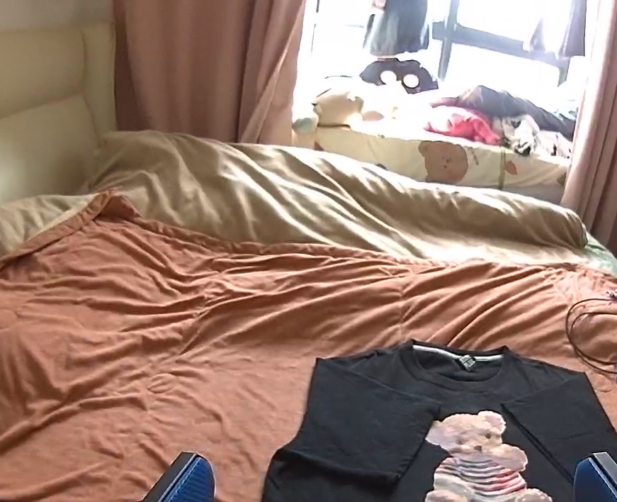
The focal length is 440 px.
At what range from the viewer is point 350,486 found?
469 mm

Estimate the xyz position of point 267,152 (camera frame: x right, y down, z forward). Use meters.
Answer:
(-0.126, -0.292, 1.262)

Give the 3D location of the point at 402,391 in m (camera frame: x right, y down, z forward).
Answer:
(0.143, 0.215, 0.635)

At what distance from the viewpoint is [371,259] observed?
96.6 cm

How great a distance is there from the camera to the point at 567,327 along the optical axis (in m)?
0.76

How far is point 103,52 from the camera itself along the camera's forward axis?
1367 mm

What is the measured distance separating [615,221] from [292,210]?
135.2cm

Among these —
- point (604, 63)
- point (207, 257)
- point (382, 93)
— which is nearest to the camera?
point (207, 257)

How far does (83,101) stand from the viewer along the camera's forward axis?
1363 mm

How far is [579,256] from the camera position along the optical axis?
109.2cm

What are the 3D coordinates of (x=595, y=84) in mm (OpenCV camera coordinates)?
(1025, -687, 1305)

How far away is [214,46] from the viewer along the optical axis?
1.40 metres

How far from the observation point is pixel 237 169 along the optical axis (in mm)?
1172

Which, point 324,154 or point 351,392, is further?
point 324,154

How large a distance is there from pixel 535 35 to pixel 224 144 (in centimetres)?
169.9

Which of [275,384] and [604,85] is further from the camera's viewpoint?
[604,85]

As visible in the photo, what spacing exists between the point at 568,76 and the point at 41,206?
249.5 cm

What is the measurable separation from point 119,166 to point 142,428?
0.85 m

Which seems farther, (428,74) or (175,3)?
(428,74)

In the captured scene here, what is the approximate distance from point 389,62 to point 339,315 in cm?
158.3

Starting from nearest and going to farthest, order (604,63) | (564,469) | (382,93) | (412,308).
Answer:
(564,469) → (412,308) → (604,63) → (382,93)

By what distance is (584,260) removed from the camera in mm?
1059

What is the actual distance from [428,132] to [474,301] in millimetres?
1020
